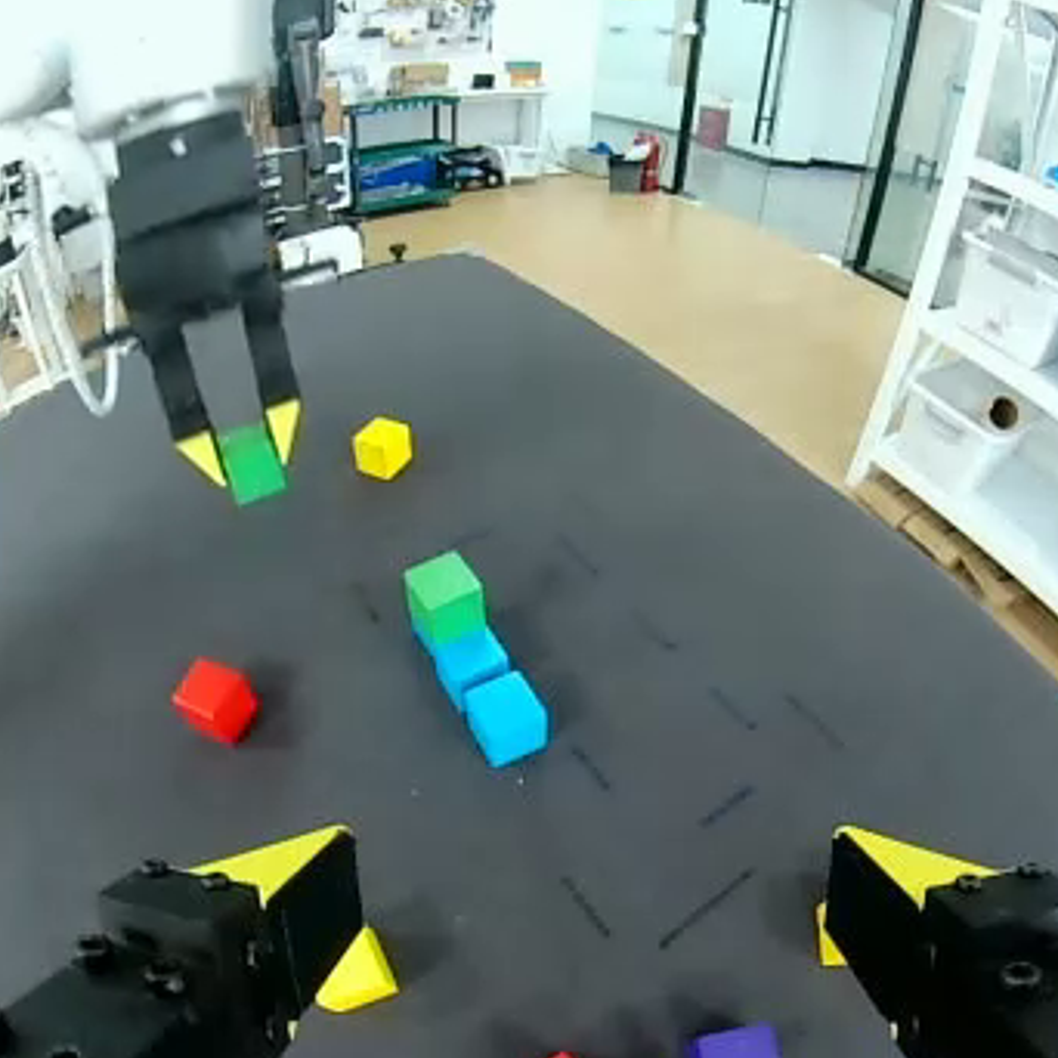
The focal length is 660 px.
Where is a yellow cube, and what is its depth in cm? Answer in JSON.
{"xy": [382, 443], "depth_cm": 43.3}
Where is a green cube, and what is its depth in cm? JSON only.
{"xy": [443, 592], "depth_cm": 30.8}
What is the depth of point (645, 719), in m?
0.342
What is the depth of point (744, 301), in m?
2.472
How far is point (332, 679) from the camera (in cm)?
33.7
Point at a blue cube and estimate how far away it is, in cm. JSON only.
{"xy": [505, 709], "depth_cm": 30.3}
